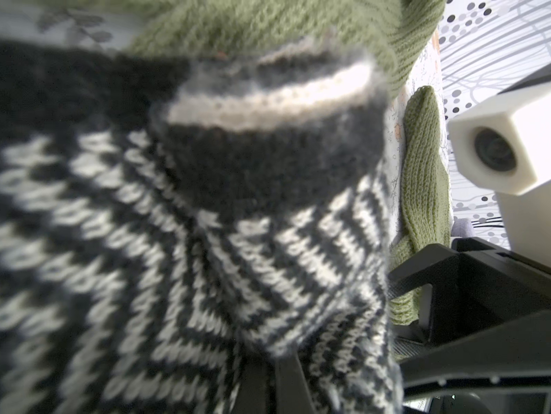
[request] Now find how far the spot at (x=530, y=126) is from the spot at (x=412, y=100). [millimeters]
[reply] 210 mm
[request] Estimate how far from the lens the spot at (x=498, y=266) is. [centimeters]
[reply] 12.0 cm
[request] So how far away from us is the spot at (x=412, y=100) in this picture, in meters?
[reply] 0.261 m
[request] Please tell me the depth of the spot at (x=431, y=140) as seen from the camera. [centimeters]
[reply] 25.7 cm
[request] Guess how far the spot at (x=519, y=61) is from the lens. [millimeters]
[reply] 456 mm
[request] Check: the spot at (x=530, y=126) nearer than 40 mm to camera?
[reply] no
